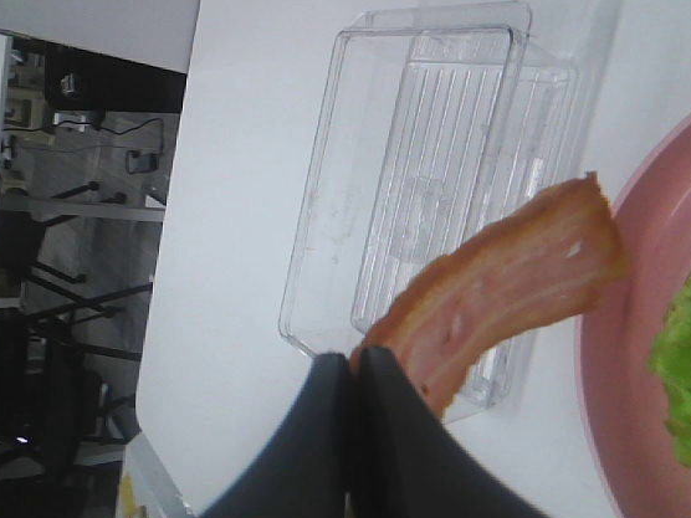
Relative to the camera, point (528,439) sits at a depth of 29.2 cm.
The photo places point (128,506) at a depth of 137.3 cm.
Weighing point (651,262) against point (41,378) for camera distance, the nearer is point (651,262).
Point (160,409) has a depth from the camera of 66.1 cm.
